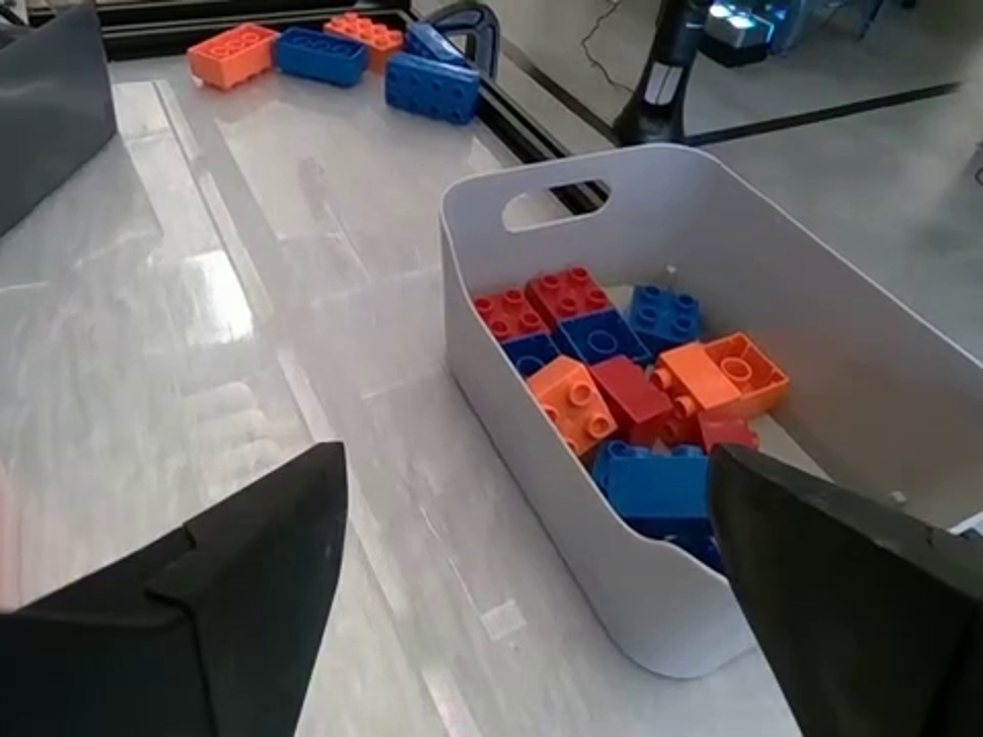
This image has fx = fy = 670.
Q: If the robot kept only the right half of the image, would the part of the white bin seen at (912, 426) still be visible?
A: yes
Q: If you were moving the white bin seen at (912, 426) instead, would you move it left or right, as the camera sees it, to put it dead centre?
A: left
